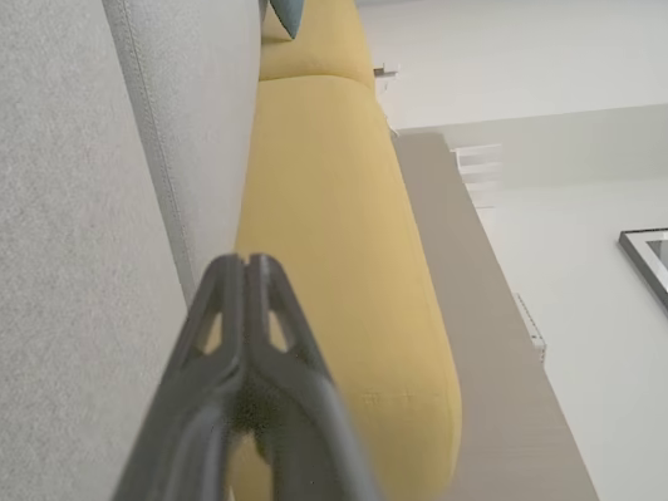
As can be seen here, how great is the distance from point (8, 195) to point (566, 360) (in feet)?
5.175

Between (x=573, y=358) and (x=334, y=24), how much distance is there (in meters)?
1.238

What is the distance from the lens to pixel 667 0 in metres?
2.951

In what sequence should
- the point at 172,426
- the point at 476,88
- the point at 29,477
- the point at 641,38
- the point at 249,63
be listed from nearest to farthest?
the point at 172,426
the point at 29,477
the point at 249,63
the point at 476,88
the point at 641,38

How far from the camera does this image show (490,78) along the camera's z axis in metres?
2.392

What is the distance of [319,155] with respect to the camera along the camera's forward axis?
1.328 metres

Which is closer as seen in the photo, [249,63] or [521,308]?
[249,63]

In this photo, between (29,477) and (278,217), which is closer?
(29,477)

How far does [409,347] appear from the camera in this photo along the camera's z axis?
0.899m

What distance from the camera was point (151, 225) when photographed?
1.427ft

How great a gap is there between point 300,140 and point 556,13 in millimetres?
2090

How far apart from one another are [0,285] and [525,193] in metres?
2.172

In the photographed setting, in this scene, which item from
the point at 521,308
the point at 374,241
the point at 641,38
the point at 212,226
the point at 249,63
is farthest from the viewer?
the point at 641,38

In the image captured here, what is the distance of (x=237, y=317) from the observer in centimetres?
8.8

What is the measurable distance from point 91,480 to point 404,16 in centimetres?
311.4

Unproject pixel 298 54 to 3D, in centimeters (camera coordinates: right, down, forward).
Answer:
(-10.8, -58.9, 182.0)

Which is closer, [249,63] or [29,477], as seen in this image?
[29,477]

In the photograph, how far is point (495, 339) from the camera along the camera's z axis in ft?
4.363

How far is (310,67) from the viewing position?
69.68 inches

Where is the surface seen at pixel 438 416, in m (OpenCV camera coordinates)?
(0.138, 0.224, 0.874)

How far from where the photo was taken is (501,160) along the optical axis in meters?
2.177

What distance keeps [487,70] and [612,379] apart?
134.5cm

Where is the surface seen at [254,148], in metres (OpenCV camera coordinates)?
(-0.180, -0.230, 1.364)
